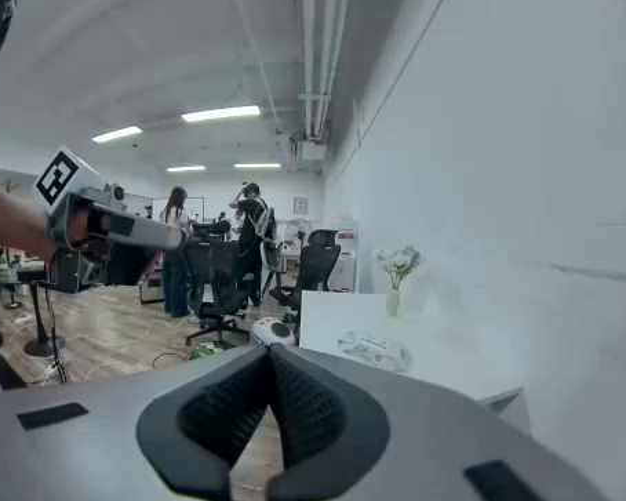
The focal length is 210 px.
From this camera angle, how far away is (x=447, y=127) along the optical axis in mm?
838

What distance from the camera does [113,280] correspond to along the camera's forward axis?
0.591ft

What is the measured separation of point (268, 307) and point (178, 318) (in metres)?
1.307

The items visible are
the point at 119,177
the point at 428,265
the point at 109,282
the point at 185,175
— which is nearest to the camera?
the point at 109,282

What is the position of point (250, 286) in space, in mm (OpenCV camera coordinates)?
(-669, 396, 2174)

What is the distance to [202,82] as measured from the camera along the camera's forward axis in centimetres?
239.2

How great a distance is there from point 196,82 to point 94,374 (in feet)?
13.024

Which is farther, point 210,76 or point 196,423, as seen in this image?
point 210,76

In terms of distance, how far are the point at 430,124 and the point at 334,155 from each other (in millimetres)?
3212

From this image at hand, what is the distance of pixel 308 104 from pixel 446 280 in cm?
283.8

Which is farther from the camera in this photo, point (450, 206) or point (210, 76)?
point (210, 76)

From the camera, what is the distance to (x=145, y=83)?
2.061 meters

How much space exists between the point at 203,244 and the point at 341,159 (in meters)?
2.784

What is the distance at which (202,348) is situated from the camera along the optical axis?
4.582 feet

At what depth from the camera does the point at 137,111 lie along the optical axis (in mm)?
2576

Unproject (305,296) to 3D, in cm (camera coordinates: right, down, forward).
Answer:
(-4.1, 27.1, 123.8)

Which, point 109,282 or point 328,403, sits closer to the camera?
point 328,403

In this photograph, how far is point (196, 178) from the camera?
4.768m

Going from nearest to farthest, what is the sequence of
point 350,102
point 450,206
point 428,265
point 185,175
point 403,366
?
point 403,366 < point 450,206 < point 428,265 < point 350,102 < point 185,175

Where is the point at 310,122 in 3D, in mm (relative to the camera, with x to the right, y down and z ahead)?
(33, -2135, 3173)

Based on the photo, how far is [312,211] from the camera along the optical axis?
5304mm

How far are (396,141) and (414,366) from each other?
1440 mm

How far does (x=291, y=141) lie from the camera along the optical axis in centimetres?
423.5
